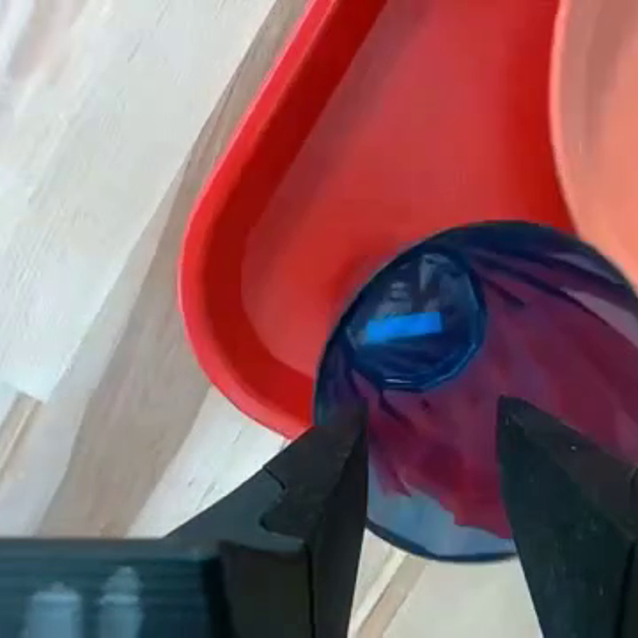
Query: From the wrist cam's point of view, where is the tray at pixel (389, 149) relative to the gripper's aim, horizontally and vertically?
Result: Left 0.4 inches; up 1.7 inches
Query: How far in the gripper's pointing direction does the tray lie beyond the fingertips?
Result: 6.0 inches
